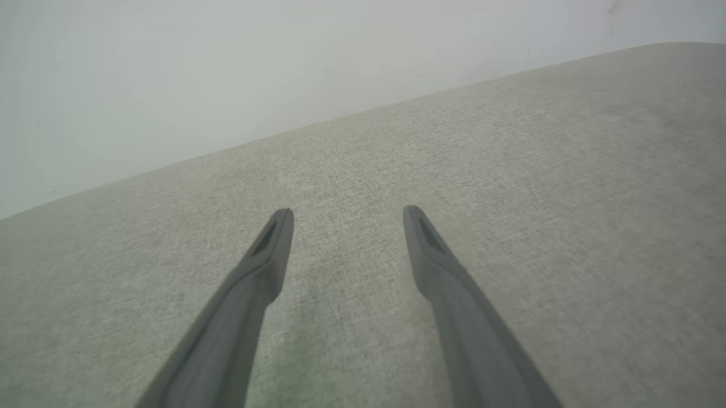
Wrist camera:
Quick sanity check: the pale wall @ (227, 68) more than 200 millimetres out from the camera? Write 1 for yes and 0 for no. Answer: 1
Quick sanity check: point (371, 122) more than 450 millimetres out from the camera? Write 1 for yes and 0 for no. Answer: 0
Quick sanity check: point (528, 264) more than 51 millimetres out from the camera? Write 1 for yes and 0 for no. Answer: 1
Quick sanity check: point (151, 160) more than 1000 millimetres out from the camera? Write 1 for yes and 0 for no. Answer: 0
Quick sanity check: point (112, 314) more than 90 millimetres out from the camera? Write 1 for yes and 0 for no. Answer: 1
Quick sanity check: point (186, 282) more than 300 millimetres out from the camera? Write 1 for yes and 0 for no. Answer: 0
